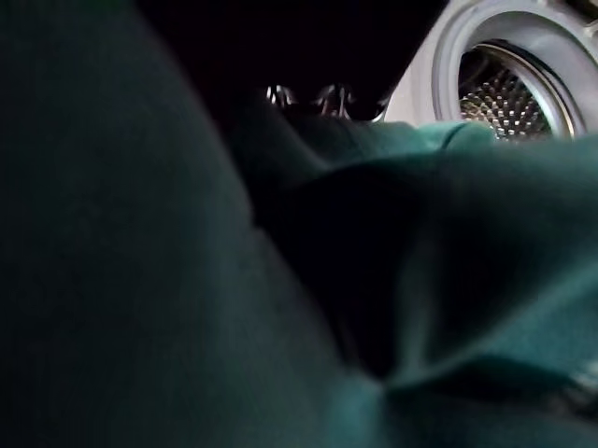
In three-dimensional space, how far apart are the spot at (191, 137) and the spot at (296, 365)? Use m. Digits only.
0.055

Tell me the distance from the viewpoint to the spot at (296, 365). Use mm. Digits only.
62

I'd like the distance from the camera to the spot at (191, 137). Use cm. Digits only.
6.5

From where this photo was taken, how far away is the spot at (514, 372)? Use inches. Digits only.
2.9

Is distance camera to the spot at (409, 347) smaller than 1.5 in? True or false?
False

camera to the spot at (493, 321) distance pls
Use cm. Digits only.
6.9

